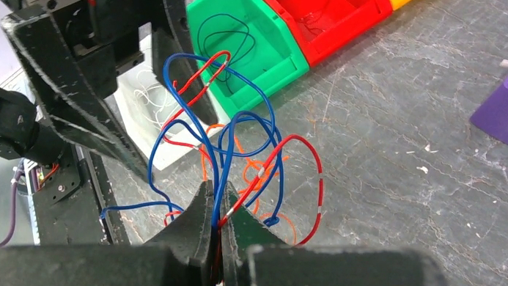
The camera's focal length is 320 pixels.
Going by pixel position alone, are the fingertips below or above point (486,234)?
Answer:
above
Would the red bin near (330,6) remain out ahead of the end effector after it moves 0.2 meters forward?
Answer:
yes
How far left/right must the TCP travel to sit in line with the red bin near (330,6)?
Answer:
right 163 millimeters
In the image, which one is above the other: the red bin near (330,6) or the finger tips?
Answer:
the red bin near (330,6)
